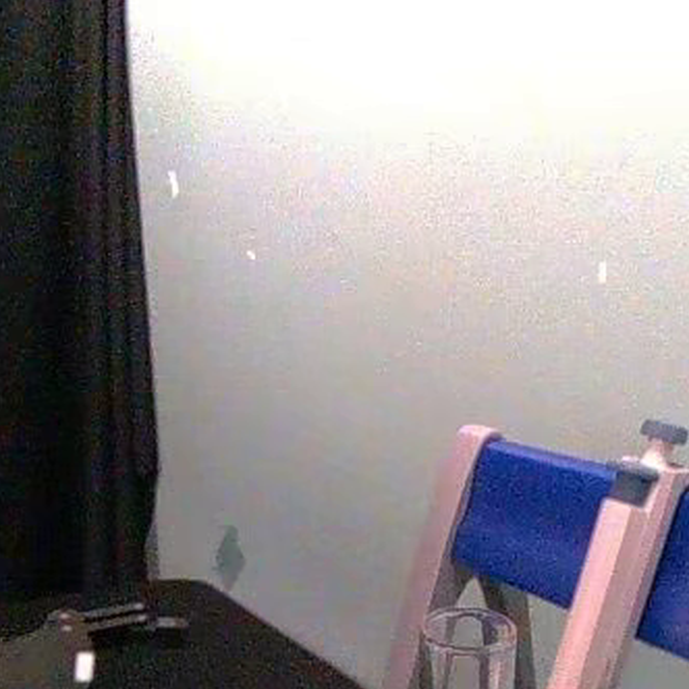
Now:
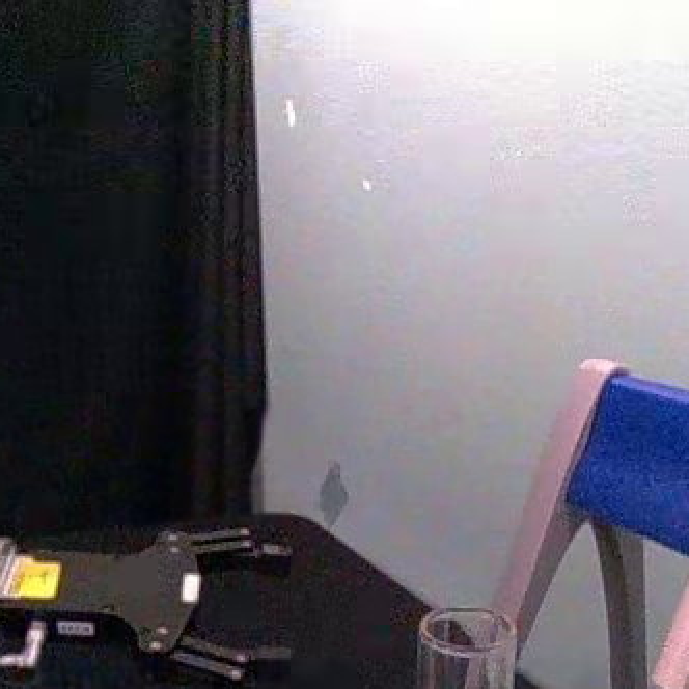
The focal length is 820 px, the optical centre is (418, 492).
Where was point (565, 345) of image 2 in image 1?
[445, 410]
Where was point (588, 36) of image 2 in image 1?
[452, 125]
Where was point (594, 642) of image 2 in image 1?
out of view
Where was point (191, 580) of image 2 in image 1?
[85, 658]
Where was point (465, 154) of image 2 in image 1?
[345, 230]
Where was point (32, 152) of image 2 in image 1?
out of view
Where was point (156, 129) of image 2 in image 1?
[35, 202]
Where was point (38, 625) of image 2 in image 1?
out of view
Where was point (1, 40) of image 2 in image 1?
out of view
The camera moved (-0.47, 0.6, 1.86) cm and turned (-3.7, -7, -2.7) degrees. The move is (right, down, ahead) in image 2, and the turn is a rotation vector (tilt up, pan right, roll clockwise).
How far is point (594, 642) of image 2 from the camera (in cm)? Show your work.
Same point in image 1: out of view, so can't triangulate
Estimated depth ≈ 58.5 cm
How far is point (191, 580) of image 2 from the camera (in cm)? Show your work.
Same point in image 1: (85, 658)
Lens distortion: small
Corrected for the turn = (85, 658) rotated by (3.7, 7, 2.7) degrees = (194, 585)
Disparity in y = 585 - 580 = 5 px, too small to triangulate
Estimated depth ≈ 44.1 cm
